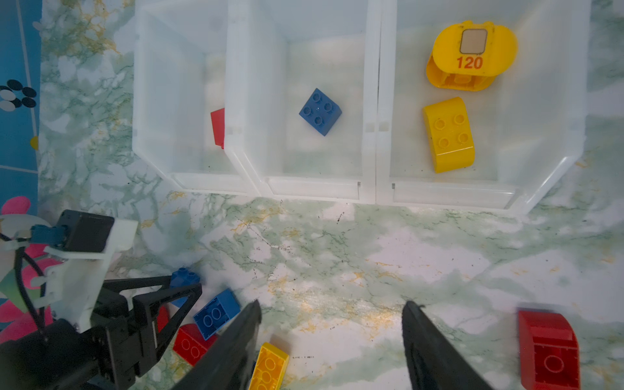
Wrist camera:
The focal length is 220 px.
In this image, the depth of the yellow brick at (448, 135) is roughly 19.8 cm.
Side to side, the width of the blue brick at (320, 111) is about 3.6 cm.
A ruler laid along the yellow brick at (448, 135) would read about 6.0 cm.
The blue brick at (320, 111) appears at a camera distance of 22.9 cm.
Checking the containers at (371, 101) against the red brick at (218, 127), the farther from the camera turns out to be the red brick.
